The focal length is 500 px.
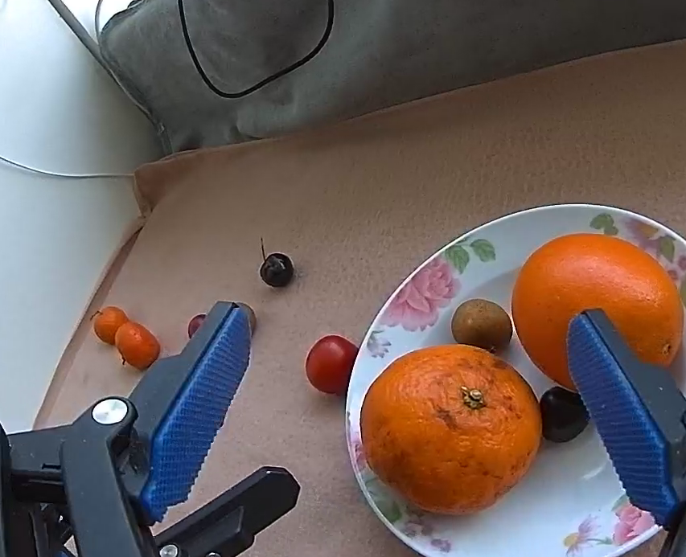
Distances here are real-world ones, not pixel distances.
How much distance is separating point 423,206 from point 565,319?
17.4cm

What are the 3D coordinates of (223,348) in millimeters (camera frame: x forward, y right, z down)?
(108, -26, 16)

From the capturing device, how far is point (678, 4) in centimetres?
22.8

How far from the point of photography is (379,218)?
0.350m

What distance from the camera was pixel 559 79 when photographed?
12.01 inches

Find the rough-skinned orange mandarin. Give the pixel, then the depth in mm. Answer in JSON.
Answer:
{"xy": [451, 431], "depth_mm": 170}

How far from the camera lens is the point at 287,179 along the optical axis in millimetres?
445

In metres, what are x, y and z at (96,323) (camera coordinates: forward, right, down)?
(0.452, -0.245, 0.054)

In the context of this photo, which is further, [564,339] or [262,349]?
[262,349]

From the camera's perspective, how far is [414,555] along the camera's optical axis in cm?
20.5

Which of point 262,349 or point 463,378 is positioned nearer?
point 463,378

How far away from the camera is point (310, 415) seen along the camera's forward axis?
28.7 centimetres

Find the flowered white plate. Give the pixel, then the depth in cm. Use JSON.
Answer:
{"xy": [570, 538], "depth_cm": 15.4}

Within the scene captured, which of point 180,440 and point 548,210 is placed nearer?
point 180,440

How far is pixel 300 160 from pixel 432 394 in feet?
1.039

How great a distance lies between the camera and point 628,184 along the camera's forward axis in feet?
0.803

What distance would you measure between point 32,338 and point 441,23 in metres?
0.506

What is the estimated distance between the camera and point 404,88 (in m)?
0.356

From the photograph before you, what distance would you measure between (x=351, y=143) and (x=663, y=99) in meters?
0.258
